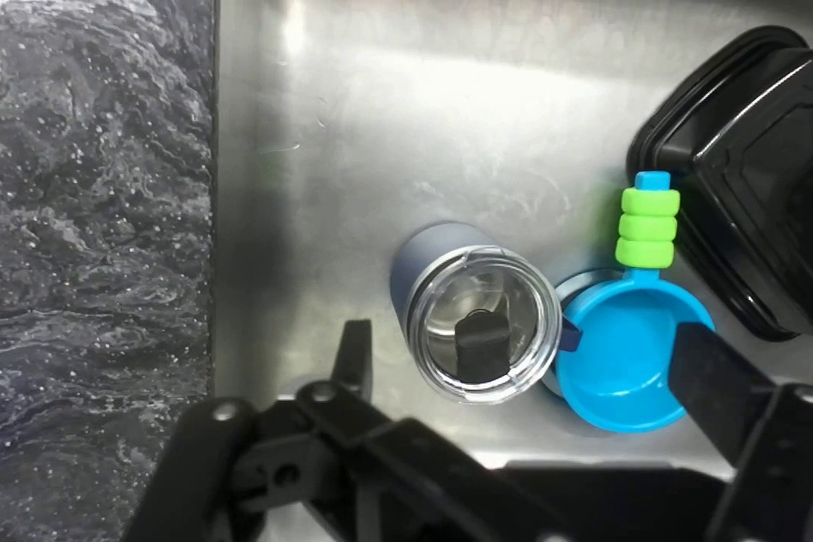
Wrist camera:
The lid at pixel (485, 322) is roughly 8.8 cm across.
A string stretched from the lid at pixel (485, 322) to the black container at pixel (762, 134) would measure 22.4 cm.
